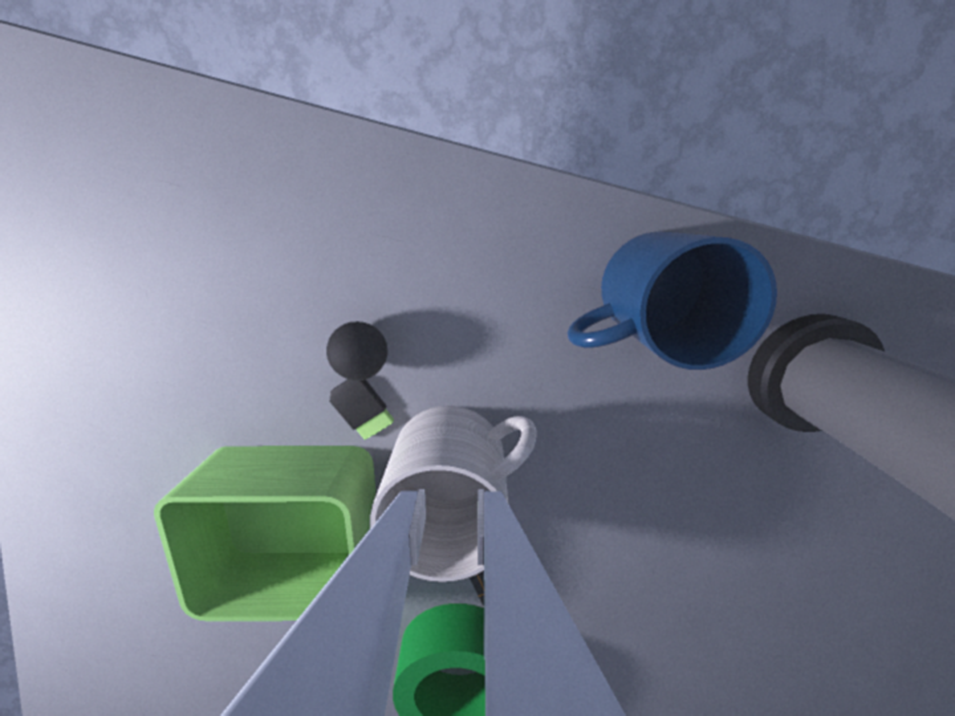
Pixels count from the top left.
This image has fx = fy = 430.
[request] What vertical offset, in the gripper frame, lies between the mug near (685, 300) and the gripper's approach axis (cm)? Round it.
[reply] 3 centimetres up
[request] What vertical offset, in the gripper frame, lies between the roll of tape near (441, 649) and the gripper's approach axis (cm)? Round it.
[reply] 26 centimetres down
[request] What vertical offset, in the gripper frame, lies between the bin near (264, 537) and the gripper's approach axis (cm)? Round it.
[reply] 18 centimetres down
